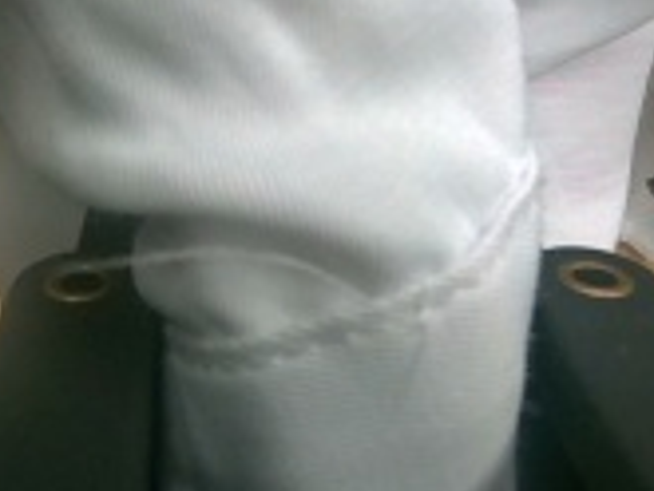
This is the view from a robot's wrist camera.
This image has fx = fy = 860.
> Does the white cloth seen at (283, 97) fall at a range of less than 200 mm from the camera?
Yes
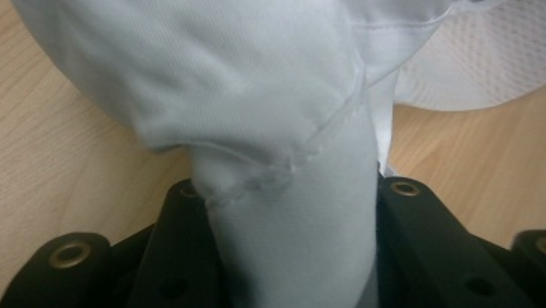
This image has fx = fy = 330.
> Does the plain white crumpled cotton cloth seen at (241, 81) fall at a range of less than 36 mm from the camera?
No
